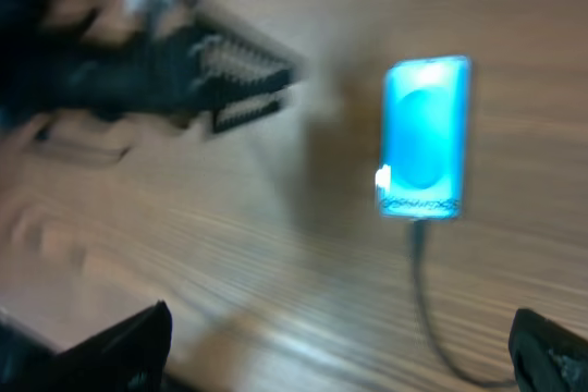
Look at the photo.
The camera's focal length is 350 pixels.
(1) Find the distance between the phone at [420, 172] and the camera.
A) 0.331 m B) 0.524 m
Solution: A)
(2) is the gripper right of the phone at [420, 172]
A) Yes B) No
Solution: B)
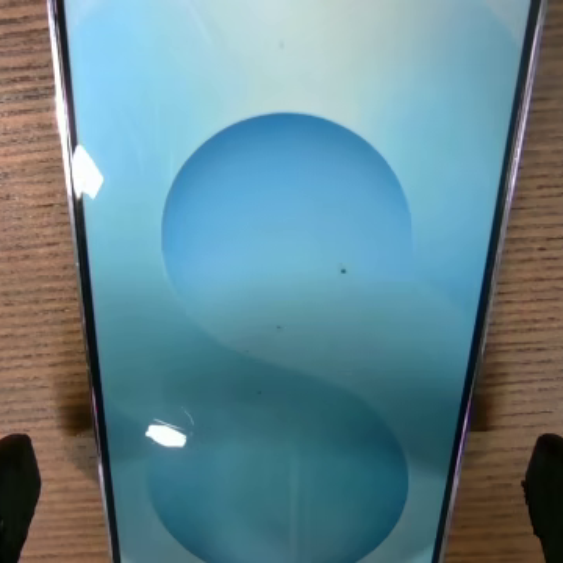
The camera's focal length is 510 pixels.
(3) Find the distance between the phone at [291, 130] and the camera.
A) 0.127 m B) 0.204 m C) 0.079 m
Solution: C)
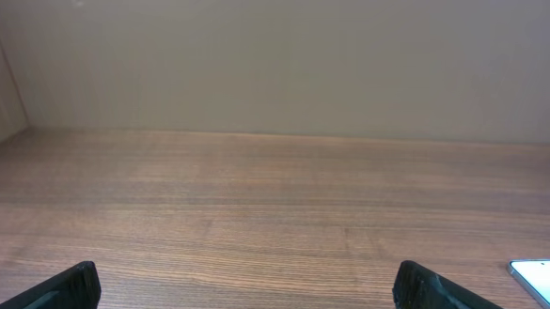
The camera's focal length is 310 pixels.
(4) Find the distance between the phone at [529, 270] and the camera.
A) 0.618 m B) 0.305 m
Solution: B)
